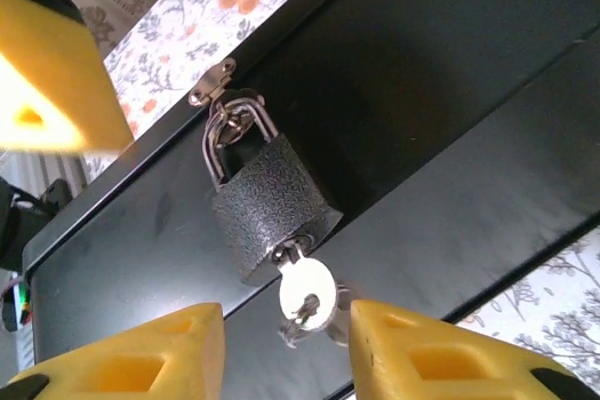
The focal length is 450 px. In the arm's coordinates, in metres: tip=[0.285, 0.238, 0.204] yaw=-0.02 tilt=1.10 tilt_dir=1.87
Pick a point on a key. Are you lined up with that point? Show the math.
Key: at (308, 286)
Going straight down, the gripper lands at: (320, 332)
Error right in the picture ≈ -0.001 m
Error up in the picture ≈ 0.010 m
Picture right, in the arm's axes = (cos(yaw), sin(yaw)) = (cos(-0.02), sin(-0.02)) = (1.000, -0.020)
Picture up, in the arm's axes = (-sin(yaw), cos(yaw)) = (0.020, 1.000)
Move = error right * picture right + error up * picture up = -0.001 * (1.000, -0.020) + 0.010 * (0.020, 1.000) = (-0.001, 0.010) m
New position = tip + move = (0.285, 0.238) + (-0.001, 0.010) = (0.284, 0.248) m
Length of the move = sqrt((-0.001)^2 + 0.010^2) = 0.010 m
Lined up (within 0.02 m)? 0.010 < 0.02, so yes
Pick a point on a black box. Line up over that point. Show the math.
Black box: at (461, 49)
Going straight down, the gripper lands at: (320, 332)
Error right in the picture ≈ 0.048 m
Error up in the picture ≈ 0.068 m
Picture right, in the arm's axes = (cos(yaw), sin(yaw)) = (cos(-0.02), sin(-0.02)) = (1.000, -0.020)
Picture up, in the arm's axes = (-sin(yaw), cos(yaw)) = (0.020, 1.000)
Move = error right * picture right + error up * picture up = 0.048 * (1.000, -0.020) + 0.068 * (0.020, 1.000) = (0.049, 0.067) m
New position = tip + move = (0.285, 0.238) + (0.049, 0.067) = (0.334, 0.305) m
Length of the move = sqrt(0.049^2 + 0.067^2) = 0.083 m
Lined up to begin with (within 0.02 m)? 0.083 >= 0.02, so no
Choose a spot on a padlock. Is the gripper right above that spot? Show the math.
Padlock: at (269, 215)
Going straight down, the gripper lands at: (320, 332)
Error right in the picture ≈ -0.007 m
Error up in the picture ≈ 0.027 m
Picture right, in the arm's axes = (cos(yaw), sin(yaw)) = (cos(-0.02), sin(-0.02)) = (1.000, -0.020)
Picture up, in the arm's axes = (-sin(yaw), cos(yaw)) = (0.020, 1.000)
Move = error right * picture right + error up * picture up = -0.007 * (1.000, -0.020) + 0.027 * (0.020, 1.000) = (-0.006, 0.027) m
New position = tip + move = (0.285, 0.238) + (-0.006, 0.027) = (0.279, 0.265) m
Length of the move = sqrt((-0.006)^2 + 0.027^2) = 0.028 m
Lined up (within 0.02 m)? 0.028 >= 0.02, so no
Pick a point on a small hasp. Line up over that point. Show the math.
Small hasp: at (213, 85)
Going straight down, the gripper lands at: (320, 332)
Error right in the picture ≈ -0.032 m
Error up in the picture ≈ 0.084 m
Picture right, in the arm's axes = (cos(yaw), sin(yaw)) = (cos(-0.02), sin(-0.02)) = (1.000, -0.020)
Picture up, in the arm's axes = (-sin(yaw), cos(yaw)) = (0.020, 1.000)
Move = error right * picture right + error up * picture up = -0.032 * (1.000, -0.020) + 0.084 * (0.020, 1.000) = (-0.030, 0.085) m
New position = tip + move = (0.285, 0.238) + (-0.030, 0.085) = (0.255, 0.323) m
Length of the move = sqrt((-0.030)^2 + 0.085^2) = 0.090 m
Lined up to begin with (within 0.02 m)? 0.090 >= 0.02, so no
